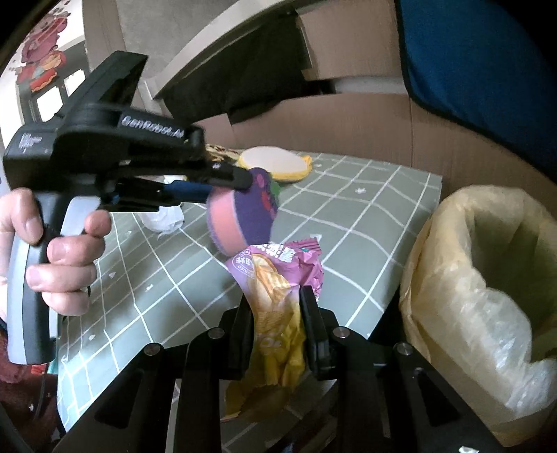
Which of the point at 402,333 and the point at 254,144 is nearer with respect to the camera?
the point at 402,333

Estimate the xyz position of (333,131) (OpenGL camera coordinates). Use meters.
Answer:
(0.096, 0.180, -0.328)

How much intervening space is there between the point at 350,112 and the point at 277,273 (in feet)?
0.966

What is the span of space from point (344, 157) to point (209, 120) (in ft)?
1.449

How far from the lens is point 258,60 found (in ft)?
0.980

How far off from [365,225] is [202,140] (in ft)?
0.536

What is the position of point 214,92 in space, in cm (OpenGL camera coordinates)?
(-16.0, 36.5, -43.8)

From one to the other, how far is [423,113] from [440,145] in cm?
4.9

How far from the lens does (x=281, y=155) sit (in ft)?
1.041

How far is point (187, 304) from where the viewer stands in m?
0.172

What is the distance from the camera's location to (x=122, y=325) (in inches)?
6.32

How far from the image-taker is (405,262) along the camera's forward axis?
0.545 ft

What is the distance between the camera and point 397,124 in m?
0.242

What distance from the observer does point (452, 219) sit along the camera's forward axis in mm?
134

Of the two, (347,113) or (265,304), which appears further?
(347,113)

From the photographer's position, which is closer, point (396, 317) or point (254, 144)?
point (396, 317)

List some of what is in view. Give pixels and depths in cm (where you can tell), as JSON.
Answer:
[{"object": "pale yellow bag", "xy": [487, 278]}, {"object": "green grid mat", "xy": [167, 278], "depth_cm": 20.3}, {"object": "sponge", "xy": [243, 216], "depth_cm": 16.3}]

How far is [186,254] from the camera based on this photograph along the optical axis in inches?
9.00
